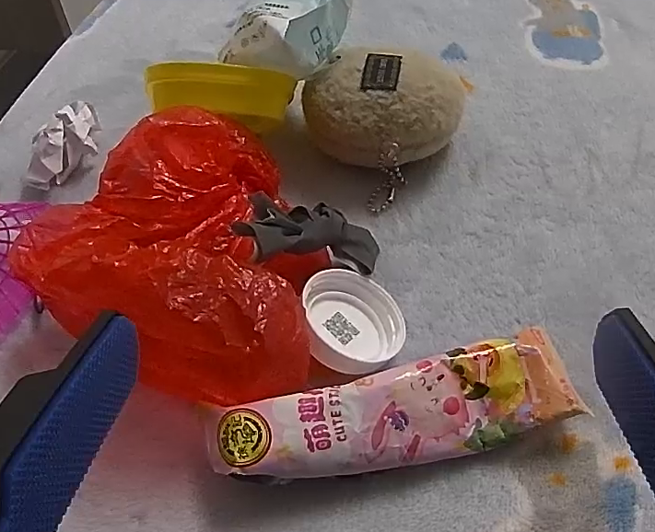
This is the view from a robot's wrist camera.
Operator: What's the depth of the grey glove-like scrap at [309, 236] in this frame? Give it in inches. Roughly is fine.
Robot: 8 in.
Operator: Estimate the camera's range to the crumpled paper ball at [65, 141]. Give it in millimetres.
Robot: 266 mm.
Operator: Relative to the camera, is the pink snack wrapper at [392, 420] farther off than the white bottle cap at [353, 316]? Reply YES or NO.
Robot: NO.
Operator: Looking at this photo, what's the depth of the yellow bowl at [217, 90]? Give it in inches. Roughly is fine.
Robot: 9 in.
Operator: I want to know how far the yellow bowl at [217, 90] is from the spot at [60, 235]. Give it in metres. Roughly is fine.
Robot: 0.09 m.
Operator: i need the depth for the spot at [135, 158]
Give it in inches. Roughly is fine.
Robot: 8 in.
